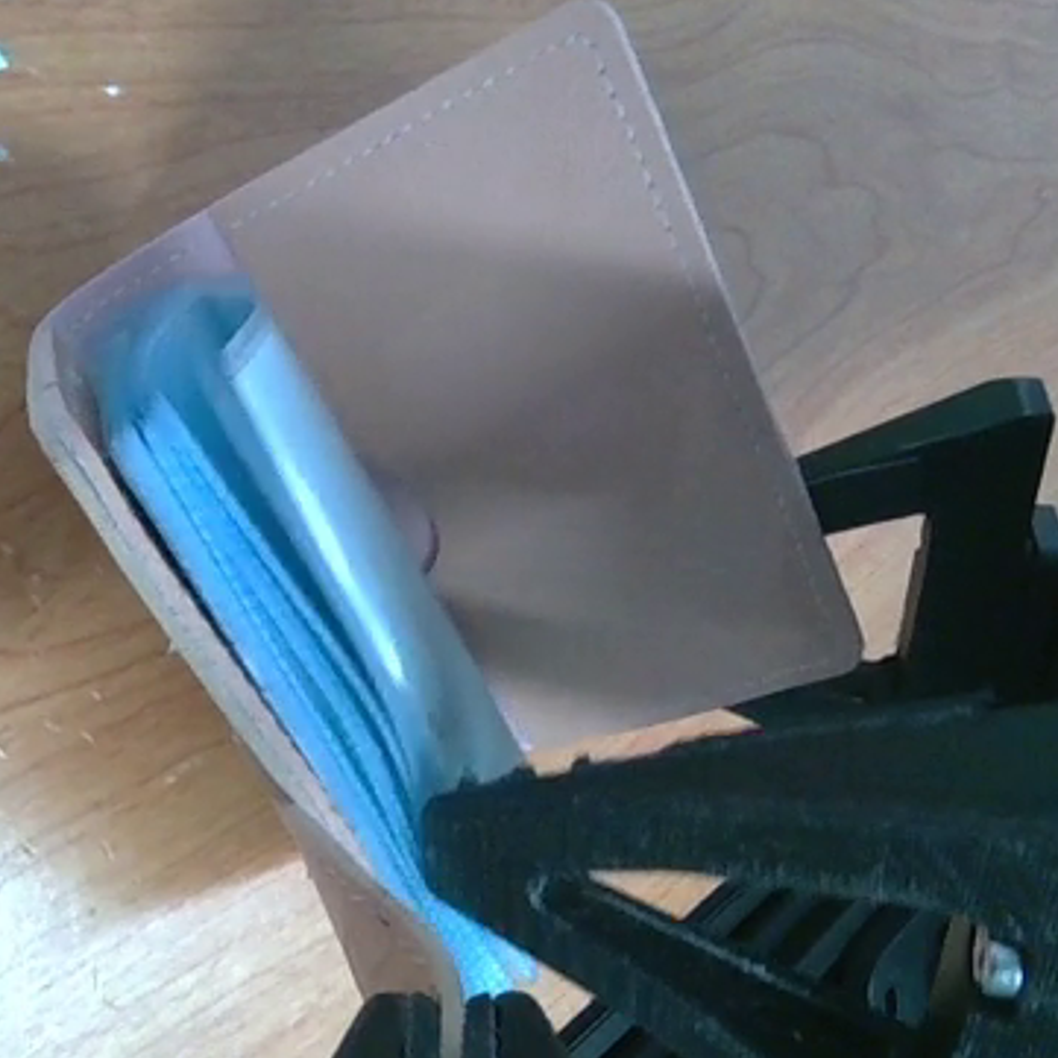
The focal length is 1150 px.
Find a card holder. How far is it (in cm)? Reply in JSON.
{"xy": [485, 268], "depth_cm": 15.4}
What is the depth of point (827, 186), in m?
0.283
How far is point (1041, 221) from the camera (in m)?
0.368
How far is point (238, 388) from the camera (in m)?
0.116
